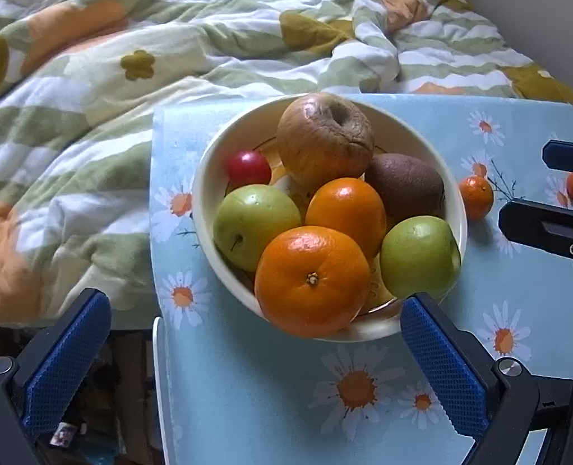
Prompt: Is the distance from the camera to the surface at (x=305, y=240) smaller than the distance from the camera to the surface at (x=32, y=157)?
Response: Yes

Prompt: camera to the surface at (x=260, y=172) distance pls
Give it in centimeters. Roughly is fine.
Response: 24 cm

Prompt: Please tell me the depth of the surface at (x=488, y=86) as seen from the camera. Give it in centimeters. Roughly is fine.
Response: 62 cm

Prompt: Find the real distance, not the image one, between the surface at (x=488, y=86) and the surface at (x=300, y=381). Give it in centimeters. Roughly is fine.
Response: 72 cm

